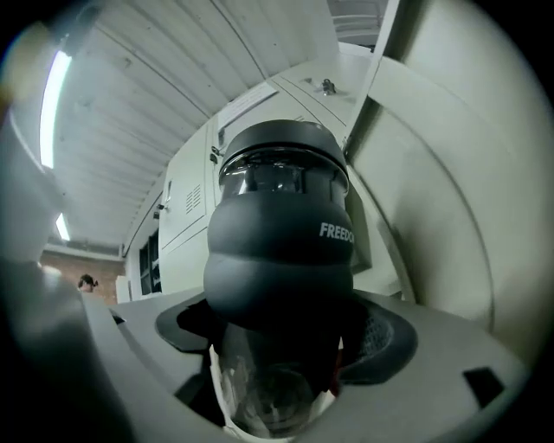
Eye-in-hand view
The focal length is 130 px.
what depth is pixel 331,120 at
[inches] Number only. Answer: 7.9
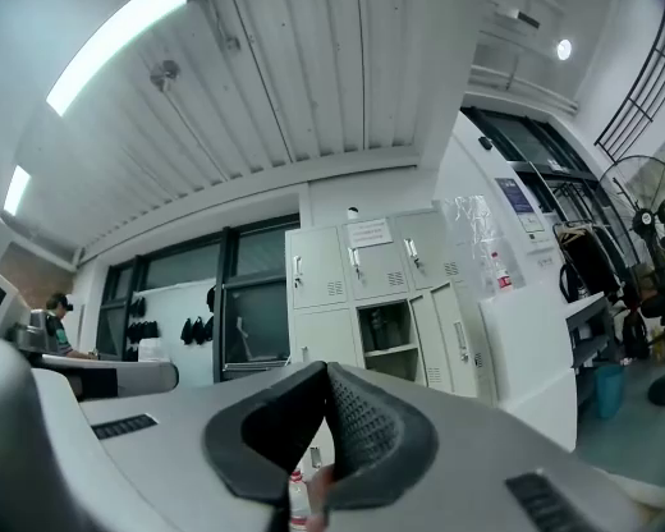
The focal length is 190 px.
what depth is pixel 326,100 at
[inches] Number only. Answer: 53.3
